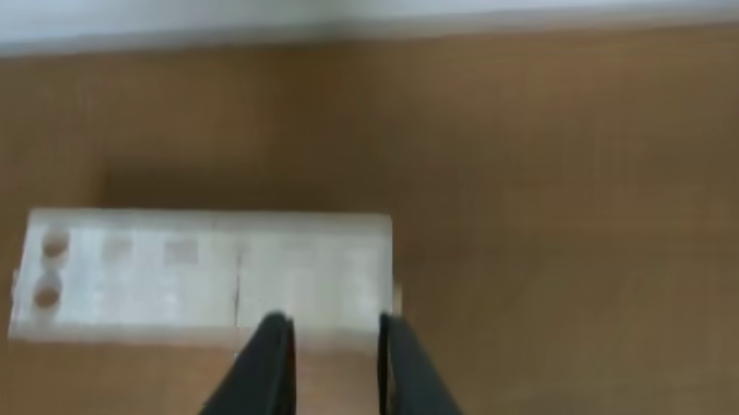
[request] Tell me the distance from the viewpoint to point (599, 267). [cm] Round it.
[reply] Close to 36cm.
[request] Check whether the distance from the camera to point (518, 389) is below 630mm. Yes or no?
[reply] Yes.
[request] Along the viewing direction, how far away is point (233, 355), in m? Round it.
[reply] I'd estimate 0.32m.
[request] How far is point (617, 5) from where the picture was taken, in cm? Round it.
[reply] It's roughly 39cm from the lens.
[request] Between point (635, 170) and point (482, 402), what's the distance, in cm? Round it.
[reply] It comes to 19cm.
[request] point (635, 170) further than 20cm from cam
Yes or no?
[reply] Yes.
